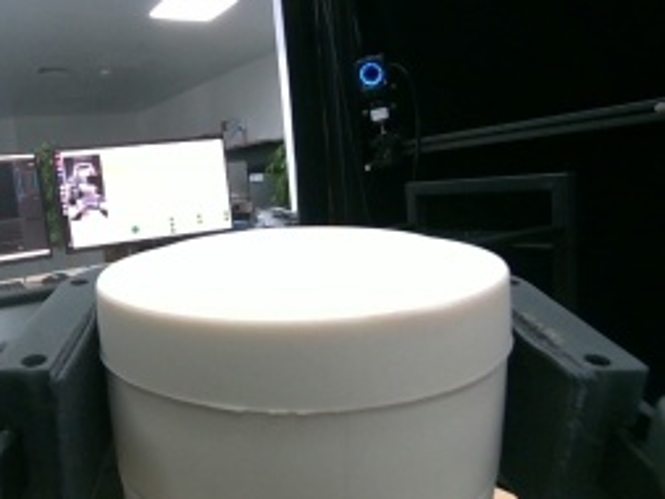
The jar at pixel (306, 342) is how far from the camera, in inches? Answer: about 2.4in
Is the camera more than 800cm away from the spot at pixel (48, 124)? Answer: no
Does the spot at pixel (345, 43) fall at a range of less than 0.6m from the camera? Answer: no
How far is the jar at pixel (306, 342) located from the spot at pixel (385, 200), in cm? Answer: about 133.7cm
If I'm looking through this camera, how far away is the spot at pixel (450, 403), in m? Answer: about 0.069m
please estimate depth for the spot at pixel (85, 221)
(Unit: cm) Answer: about 170.8cm
